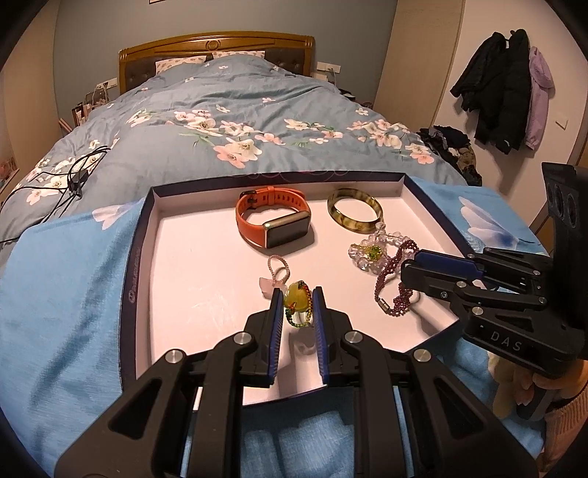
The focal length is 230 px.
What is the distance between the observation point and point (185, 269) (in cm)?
16.0

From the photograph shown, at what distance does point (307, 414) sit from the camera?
4.07 inches

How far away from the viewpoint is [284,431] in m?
0.09

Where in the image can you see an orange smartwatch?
(274, 221)

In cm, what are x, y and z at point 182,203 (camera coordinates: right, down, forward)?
(-11.0, -3.2, 19.8)

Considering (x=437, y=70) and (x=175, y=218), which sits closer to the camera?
(x=175, y=218)

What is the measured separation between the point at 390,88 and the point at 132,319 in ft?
8.63

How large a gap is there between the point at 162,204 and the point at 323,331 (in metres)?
0.19

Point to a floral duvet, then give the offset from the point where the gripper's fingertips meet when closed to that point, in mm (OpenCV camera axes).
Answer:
(235,110), offset (-226, -507, 603)

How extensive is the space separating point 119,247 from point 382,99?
2.67m

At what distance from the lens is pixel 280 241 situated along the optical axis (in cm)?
18.6

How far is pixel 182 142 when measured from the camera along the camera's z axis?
1.281ft

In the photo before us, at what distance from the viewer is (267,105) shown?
843 mm

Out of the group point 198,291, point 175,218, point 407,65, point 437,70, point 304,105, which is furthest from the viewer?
point 407,65

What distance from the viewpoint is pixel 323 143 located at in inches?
23.74

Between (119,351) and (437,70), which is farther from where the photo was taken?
(437,70)

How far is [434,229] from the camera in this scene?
0.751ft

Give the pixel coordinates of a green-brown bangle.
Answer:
(355, 215)

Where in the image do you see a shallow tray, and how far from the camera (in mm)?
(137, 235), 141 mm

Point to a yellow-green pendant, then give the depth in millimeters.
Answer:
(296, 299), 120 millimeters

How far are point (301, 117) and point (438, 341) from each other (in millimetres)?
869

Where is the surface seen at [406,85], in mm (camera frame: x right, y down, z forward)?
(1079, -1473, 1648)

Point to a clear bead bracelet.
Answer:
[369,254]
